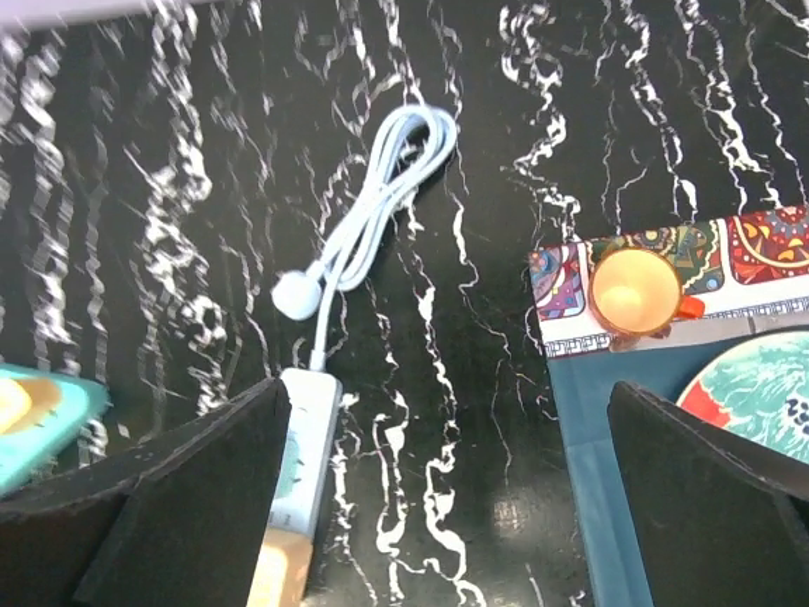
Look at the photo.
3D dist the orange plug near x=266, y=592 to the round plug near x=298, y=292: 21.3 centimeters
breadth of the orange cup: 6.6 centimeters
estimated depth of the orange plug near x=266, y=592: 33.0 centimeters
